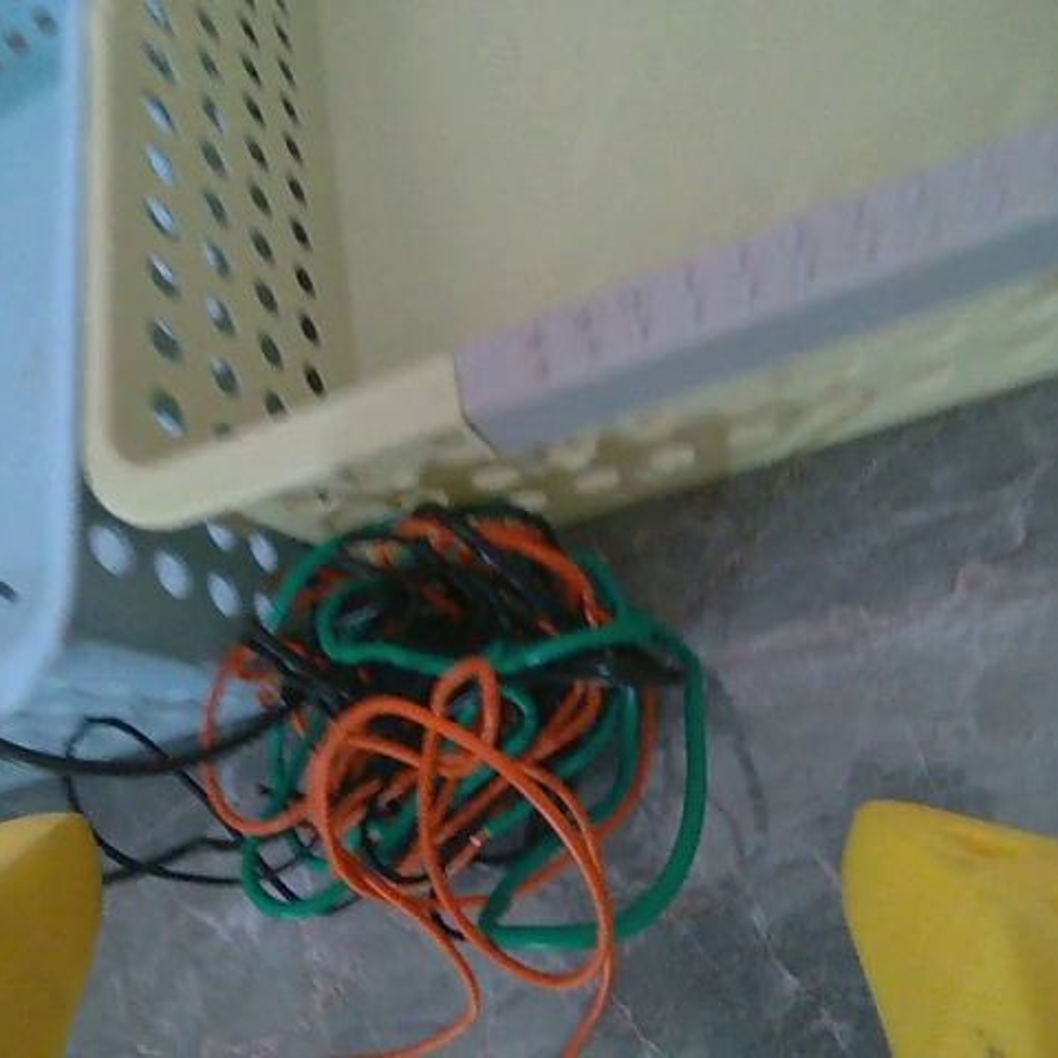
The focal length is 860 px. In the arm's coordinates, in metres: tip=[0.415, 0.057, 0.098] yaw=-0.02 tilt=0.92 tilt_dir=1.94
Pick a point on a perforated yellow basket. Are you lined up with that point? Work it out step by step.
Perforated yellow basket: at (300, 452)
Where the gripper would land if lowered straight down: (654, 850)
Error right in the image ≈ -0.025 m
Error up in the image ≈ 0.052 m
Image right, in the arm's axes = (cos(yaw), sin(yaw)) = (cos(-0.02), sin(-0.02)) = (1.000, -0.020)
Image up, in the arm's axes = (-sin(yaw), cos(yaw)) = (0.020, 1.000)
Move = error right · image right + error up · image up = -0.025 · (1.000, -0.020) + 0.052 · (0.020, 1.000) = (-0.024, 0.052) m
Goal = tip + move = (0.415, 0.057) + (-0.024, 0.052) = (0.391, 0.109) m
Distance to move = √((-0.024)² + 0.052²) = 0.057 m
Lined up (within 0.02 m)? 0.057 ≥ 0.02, so no
